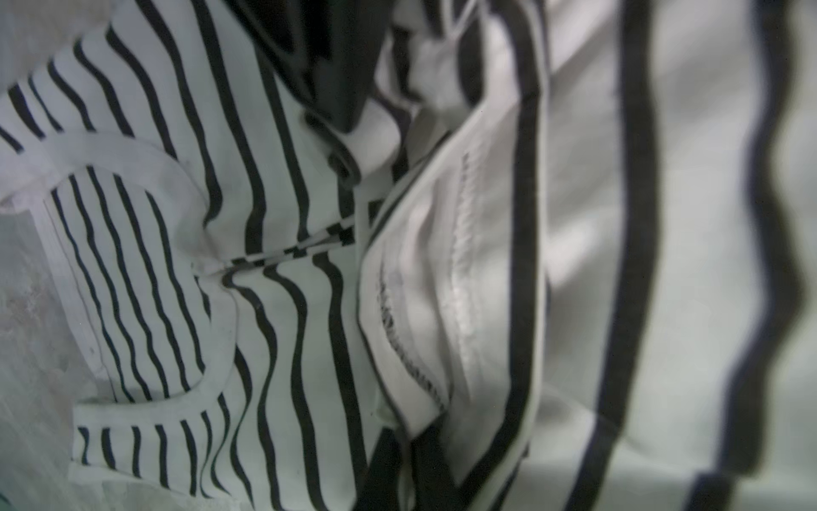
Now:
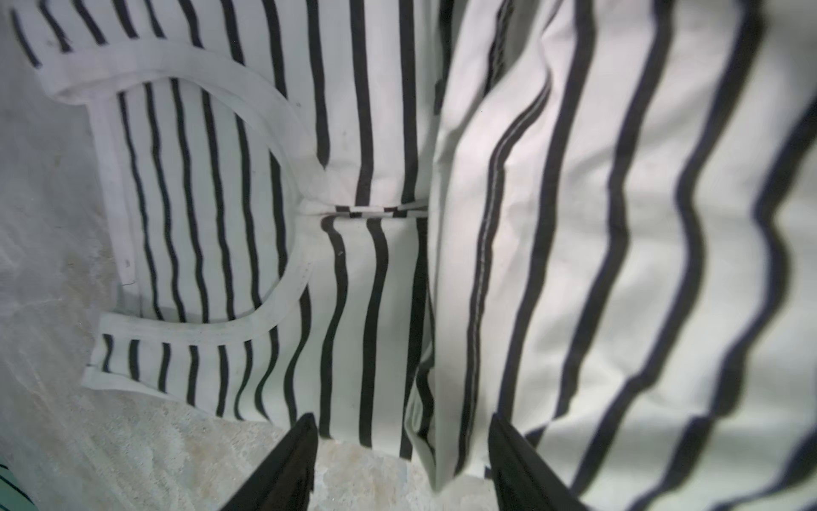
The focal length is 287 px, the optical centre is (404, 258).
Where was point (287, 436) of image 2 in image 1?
on the gripper
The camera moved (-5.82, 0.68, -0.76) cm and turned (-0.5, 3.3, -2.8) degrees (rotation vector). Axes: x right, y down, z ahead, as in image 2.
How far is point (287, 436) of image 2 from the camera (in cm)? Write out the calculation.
Match in image 1: it moves with the camera, so can't triangulate
Depth ≈ 7.7 cm
